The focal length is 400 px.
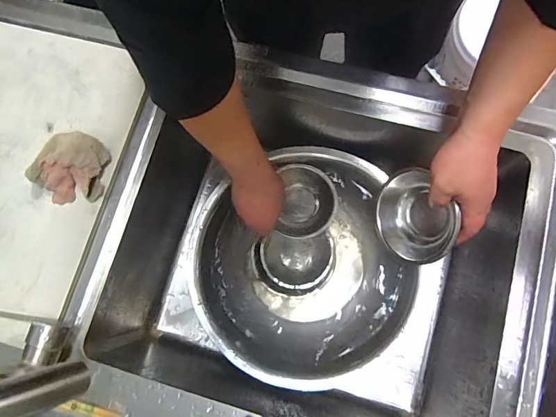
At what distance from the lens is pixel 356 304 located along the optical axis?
685mm

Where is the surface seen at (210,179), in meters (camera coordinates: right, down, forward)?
(-0.134, -0.057, 0.780)

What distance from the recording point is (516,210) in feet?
1.712

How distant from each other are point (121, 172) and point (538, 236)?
21.73 inches

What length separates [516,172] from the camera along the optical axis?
539 mm

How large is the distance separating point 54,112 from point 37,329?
29.5 cm

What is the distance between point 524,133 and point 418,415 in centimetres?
47.6

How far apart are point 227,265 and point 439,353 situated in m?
0.395

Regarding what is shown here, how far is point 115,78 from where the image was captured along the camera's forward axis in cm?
55.3

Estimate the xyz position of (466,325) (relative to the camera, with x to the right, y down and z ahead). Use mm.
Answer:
(288, 179, 603)

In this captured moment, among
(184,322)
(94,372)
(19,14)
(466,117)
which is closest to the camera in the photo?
(466,117)

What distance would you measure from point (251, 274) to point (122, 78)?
1.261 feet

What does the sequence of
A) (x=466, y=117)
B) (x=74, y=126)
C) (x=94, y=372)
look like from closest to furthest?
(x=466, y=117), (x=94, y=372), (x=74, y=126)

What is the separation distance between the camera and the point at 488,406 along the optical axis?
1.538ft

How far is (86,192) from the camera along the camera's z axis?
20.35 inches

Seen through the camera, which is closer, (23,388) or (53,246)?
(23,388)

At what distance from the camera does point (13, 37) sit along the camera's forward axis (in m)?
0.590

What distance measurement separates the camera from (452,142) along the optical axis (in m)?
0.447

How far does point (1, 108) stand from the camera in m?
0.566

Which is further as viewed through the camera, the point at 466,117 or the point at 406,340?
the point at 406,340

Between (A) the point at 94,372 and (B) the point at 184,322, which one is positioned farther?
(B) the point at 184,322

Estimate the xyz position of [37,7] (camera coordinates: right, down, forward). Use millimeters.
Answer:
(-372, -311, 612)

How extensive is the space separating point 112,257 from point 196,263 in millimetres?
153
